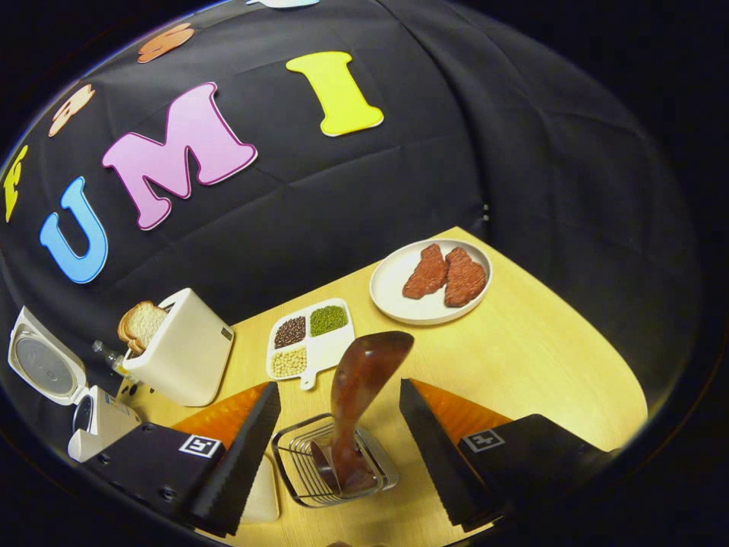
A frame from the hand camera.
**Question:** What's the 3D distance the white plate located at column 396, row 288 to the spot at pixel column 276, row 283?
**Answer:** 33.9 centimetres

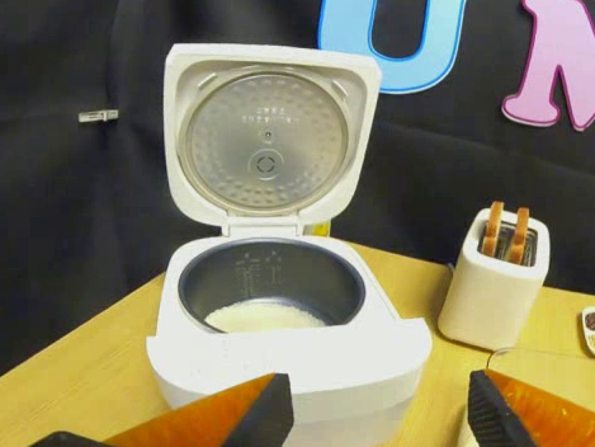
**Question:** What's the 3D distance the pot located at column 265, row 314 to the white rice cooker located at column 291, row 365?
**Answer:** 24.1 centimetres

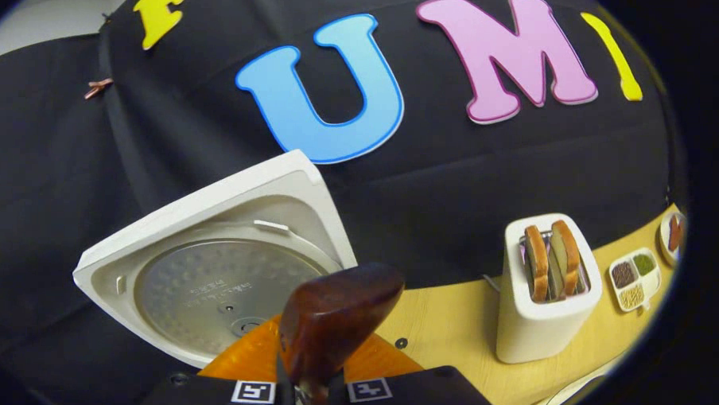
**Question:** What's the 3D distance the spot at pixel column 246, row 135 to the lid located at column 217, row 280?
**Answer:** 42.7 centimetres

